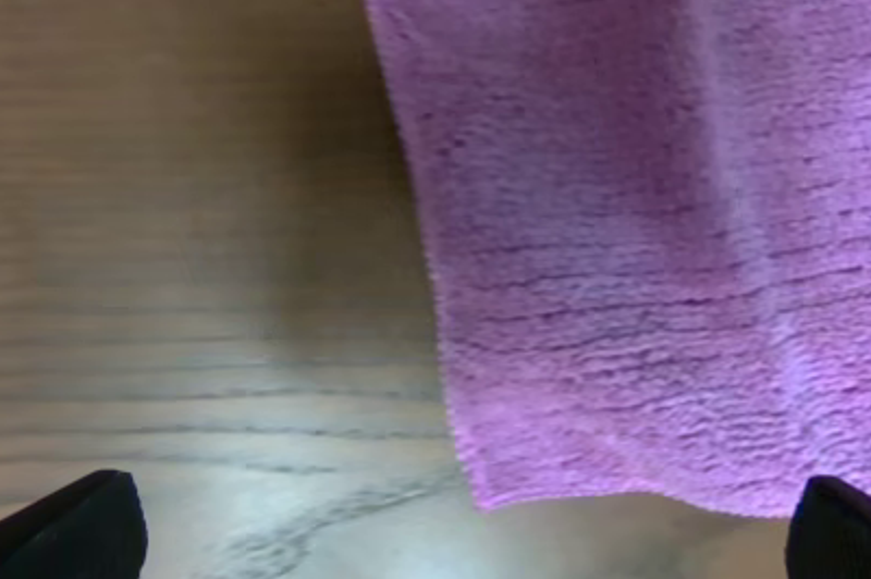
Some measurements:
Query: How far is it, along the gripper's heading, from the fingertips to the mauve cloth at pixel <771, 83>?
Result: ~108 mm
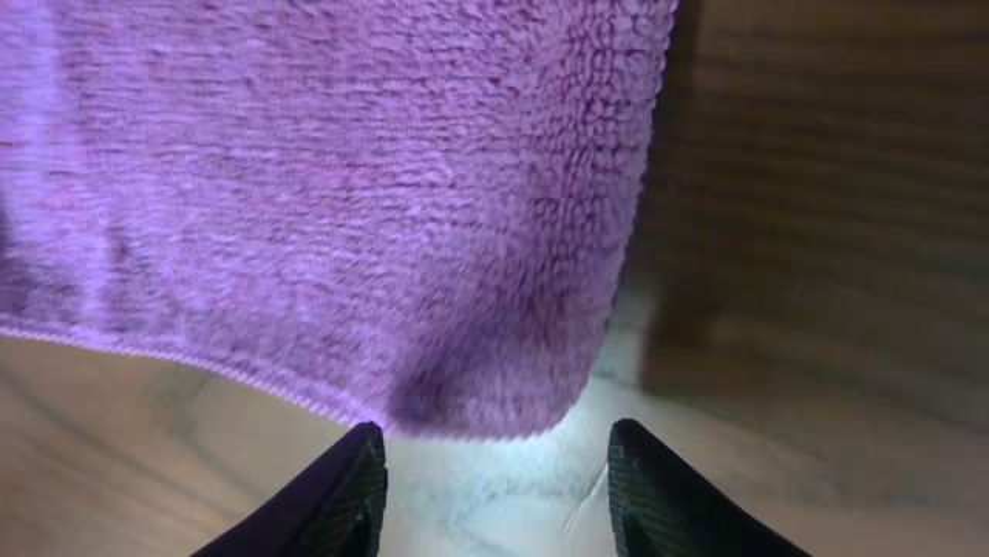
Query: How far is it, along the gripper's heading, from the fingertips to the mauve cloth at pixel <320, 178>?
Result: ~40 mm
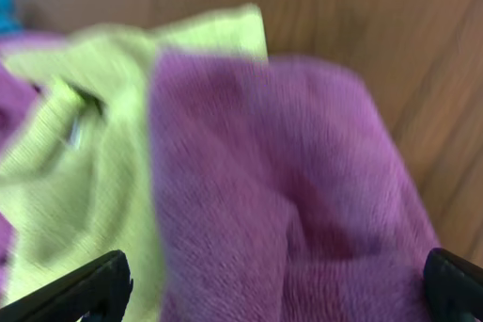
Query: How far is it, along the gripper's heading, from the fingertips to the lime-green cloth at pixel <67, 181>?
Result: ~69 mm
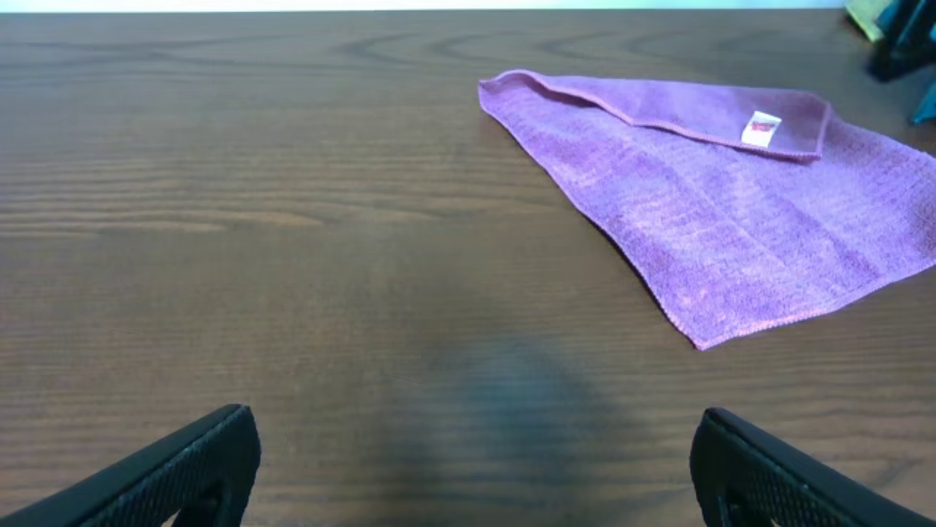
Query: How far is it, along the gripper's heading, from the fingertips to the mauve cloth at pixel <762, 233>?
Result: ~227 mm
